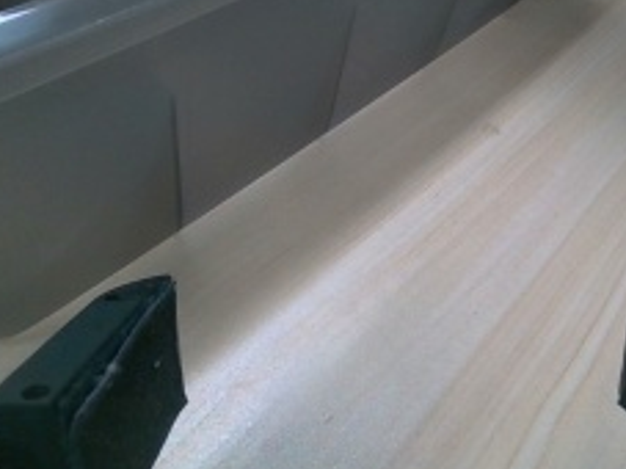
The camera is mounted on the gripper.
In this image, the depth of the point at <343, 161> is roughly 19.1 cm.
In this image, the depth of the point at <340, 246> is roughly 17.1 cm.
Relative to the camera, the point at <318, 122> sits at a depth of 18.6 cm.
From where the picture was taken, the point at <583, 73> is about 23.8 cm away.
